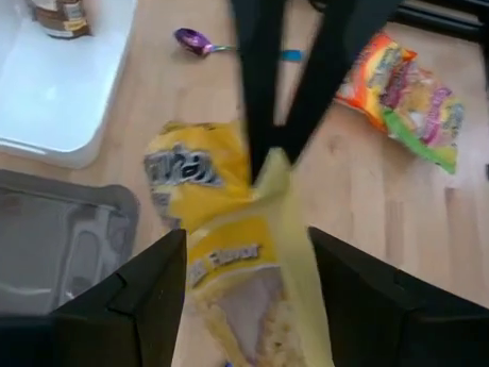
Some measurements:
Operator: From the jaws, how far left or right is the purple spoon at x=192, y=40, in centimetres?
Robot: Left by 3 cm.
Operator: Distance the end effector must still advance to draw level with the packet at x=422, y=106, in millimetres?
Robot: 334 mm.
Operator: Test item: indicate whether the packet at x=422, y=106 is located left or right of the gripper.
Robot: Right.
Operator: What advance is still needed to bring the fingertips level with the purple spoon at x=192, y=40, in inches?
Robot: 14 in.
